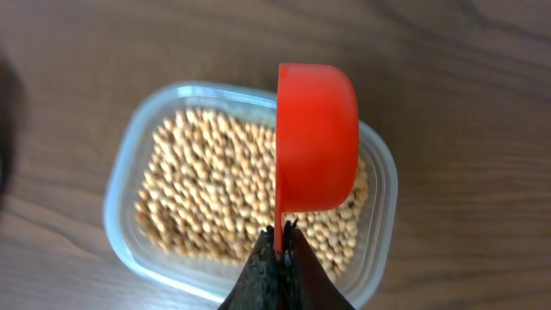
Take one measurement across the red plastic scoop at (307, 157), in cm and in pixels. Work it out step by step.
Actual size ≈ 2.9 cm
Opposite edges: (276, 157), (357, 158)
Size in pixels = sqrt((357 - 276)^2 + (158 - 157)^2) = 81 px
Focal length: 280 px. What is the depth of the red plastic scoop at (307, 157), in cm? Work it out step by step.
Depth = focal length * actual size / size in pixels = 280 * 2.9 / 81 = 10.0 cm
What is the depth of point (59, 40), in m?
0.255
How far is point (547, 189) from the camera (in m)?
0.224
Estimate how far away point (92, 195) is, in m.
0.232
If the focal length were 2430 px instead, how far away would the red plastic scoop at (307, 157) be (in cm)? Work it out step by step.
Depth = focal length * actual size / size in pixels = 2430 * 2.9 / 81 = 87.0 cm
